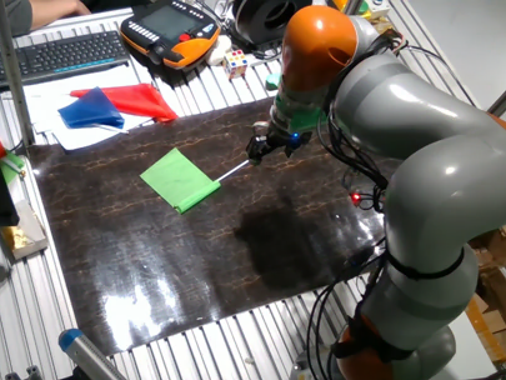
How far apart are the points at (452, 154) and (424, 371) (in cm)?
41.8
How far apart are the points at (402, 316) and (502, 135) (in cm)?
30.5
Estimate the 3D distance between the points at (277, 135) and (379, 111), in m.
0.39
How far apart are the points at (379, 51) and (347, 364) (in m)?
0.54
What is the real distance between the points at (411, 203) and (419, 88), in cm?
20.6
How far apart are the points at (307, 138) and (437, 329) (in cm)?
55.5
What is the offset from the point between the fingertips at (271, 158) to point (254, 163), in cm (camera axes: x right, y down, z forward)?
-4.4, 1.4, -2.5
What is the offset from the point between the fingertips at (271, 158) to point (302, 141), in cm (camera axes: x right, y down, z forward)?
6.6, -3.3, -3.8
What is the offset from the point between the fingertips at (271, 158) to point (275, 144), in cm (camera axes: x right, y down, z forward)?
-0.5, -2.0, -8.8
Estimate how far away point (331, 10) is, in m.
0.97
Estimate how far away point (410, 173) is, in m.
0.73
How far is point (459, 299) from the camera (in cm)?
82.8
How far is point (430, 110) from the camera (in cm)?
80.3
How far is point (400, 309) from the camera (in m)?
0.88
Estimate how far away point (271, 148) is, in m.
1.26
